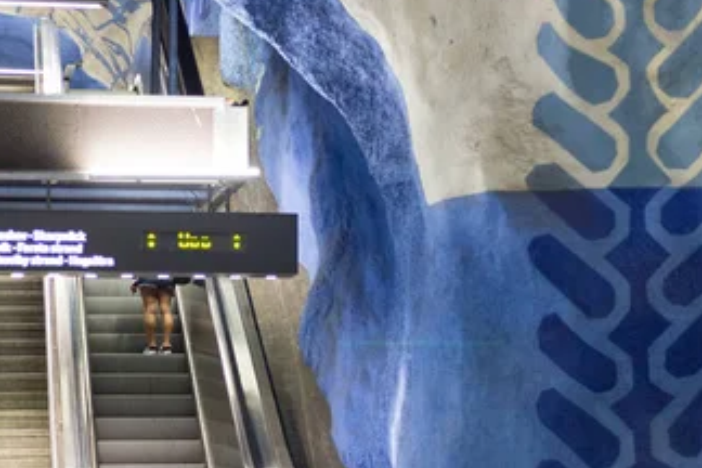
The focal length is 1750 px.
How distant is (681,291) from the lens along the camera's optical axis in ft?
27.6

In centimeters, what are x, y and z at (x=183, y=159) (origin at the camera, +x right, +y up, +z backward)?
(-119, 53, -1231)

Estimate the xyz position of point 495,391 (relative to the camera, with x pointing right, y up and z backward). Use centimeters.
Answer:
(71, -78, -864)

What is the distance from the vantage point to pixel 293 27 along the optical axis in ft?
34.9

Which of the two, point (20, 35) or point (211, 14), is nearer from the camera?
point (211, 14)

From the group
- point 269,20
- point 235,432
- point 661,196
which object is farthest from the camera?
point 235,432

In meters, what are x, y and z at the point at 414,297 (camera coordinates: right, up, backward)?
(0.34, -0.34, -9.42)

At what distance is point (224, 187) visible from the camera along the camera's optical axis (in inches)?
515

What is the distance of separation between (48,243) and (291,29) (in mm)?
2116

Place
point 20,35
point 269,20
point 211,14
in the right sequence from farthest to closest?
point 20,35 > point 211,14 > point 269,20

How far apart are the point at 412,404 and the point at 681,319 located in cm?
168

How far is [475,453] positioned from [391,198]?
2007 mm

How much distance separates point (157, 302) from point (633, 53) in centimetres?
758

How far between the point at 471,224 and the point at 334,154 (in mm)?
4135

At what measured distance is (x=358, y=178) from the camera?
12.2 meters

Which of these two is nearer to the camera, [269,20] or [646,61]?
[646,61]

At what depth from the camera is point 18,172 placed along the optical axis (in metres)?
12.2

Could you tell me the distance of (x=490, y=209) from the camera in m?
8.68

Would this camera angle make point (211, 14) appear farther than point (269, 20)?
Yes

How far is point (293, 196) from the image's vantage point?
14507mm

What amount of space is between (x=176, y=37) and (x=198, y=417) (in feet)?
12.1

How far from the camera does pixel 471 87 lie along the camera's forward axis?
878 centimetres

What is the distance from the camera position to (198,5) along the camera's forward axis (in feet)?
65.0
